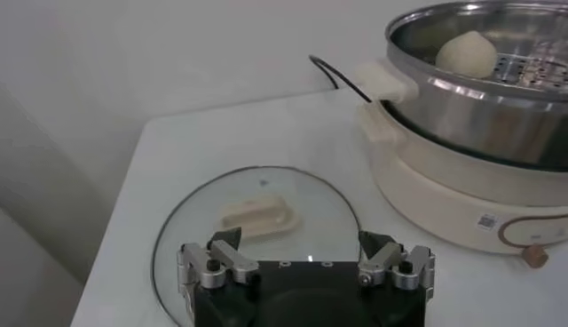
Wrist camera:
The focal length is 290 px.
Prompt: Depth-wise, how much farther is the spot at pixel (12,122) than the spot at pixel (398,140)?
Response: 255 mm.

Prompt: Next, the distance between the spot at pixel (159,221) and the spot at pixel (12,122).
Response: 445 mm.

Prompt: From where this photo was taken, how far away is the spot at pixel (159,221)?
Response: 426 mm.

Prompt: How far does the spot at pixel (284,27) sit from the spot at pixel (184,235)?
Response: 434 mm.

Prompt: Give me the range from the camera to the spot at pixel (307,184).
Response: 458 mm.

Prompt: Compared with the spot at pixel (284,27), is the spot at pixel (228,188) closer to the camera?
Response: Yes.

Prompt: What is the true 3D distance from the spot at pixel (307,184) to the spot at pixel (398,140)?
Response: 165 mm.

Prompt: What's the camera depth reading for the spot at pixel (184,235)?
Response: 401 mm.

